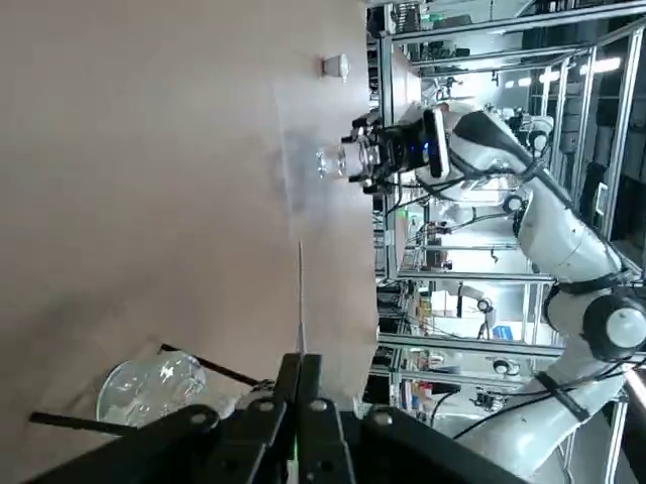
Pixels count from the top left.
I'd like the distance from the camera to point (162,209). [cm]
34.1 cm
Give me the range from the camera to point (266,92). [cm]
54.0 cm
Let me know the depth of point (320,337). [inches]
31.4 in
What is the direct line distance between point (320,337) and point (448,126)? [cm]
47.5 cm
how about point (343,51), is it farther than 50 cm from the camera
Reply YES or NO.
YES
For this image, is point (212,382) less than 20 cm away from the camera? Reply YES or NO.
NO
